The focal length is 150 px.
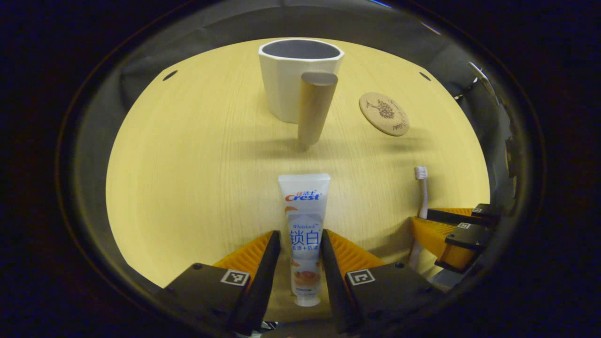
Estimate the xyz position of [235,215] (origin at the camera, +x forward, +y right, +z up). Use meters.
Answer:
(0.138, -0.066, -0.051)

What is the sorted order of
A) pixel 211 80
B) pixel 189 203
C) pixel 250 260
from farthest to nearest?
pixel 211 80 > pixel 189 203 > pixel 250 260

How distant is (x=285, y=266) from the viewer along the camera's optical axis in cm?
12.5

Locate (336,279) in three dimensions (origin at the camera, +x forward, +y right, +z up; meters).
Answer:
(0.065, 0.022, -0.072)

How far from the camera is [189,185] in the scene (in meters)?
0.142

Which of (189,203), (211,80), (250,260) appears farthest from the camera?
(211,80)

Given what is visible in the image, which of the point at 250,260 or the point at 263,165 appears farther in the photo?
the point at 263,165

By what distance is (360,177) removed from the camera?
157 mm

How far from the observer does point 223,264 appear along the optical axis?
7.5 cm

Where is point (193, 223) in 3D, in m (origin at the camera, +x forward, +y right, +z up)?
(0.130, -0.122, -0.067)

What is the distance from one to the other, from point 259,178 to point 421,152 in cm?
23.4

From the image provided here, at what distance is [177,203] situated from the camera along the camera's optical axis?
0.134 m

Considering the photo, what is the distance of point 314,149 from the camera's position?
162 millimetres

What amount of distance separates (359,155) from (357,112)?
0.073m

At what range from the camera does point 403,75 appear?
244 millimetres

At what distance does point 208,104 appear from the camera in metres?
0.173

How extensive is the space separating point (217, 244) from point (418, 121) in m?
0.365

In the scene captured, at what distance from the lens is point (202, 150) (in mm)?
153

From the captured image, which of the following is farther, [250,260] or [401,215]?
[401,215]

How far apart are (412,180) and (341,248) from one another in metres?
0.145

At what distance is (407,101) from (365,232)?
279 mm

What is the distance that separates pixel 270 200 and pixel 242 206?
0.031 meters
